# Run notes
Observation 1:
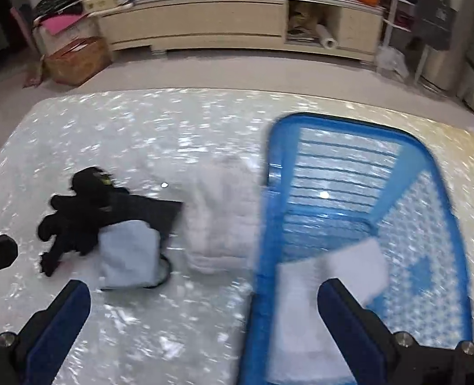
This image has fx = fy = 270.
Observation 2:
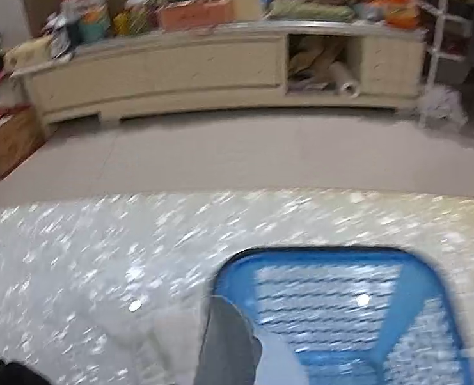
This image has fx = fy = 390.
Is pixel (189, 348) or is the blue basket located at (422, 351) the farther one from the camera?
Pixel (189, 348)
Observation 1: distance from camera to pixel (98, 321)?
26.1 cm
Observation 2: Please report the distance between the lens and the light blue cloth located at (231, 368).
11.5 cm
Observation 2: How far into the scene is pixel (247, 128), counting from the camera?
159.8 cm
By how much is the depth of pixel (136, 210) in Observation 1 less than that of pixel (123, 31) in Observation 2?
114.9 cm
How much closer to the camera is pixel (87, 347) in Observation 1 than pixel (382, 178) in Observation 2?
108.2 cm
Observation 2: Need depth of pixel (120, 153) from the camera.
152.1 cm
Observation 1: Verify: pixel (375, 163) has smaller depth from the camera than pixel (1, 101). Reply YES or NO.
YES
